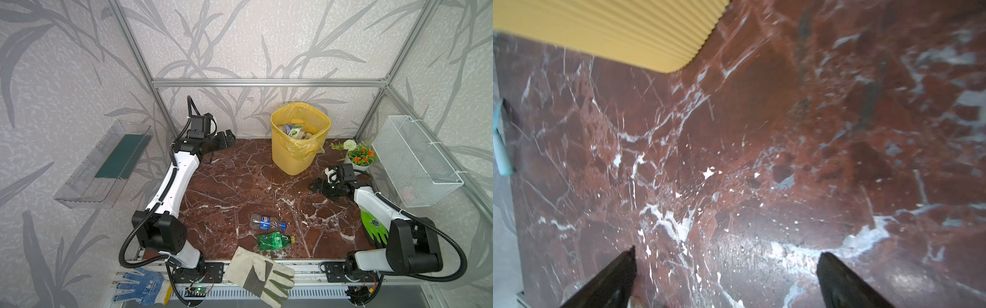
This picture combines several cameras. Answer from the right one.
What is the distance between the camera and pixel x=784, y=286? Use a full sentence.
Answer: The image puts pixel x=784, y=286 at a depth of 16.5cm.
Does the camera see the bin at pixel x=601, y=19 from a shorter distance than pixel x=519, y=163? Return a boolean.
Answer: true
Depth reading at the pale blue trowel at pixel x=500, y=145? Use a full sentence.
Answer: Seen from the camera, the pale blue trowel at pixel x=500, y=145 lies at a depth of 45.1cm.
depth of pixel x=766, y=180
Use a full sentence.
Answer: From where the picture was taken, pixel x=766, y=180 is about 16.5cm away.
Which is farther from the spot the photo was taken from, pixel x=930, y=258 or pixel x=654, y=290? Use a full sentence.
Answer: Ranking pixel x=930, y=258 and pixel x=654, y=290 by depth, the farther comes out as pixel x=654, y=290.
